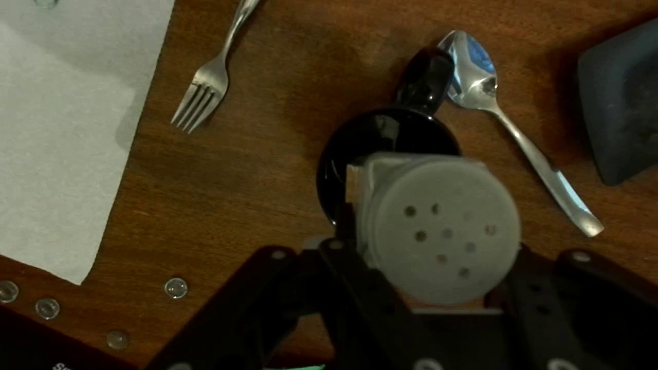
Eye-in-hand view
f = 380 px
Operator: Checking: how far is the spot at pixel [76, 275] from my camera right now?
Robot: 317mm
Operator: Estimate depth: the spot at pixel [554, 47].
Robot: 280mm
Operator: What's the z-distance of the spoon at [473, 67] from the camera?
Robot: 266mm
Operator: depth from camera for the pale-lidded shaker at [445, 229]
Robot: 120mm
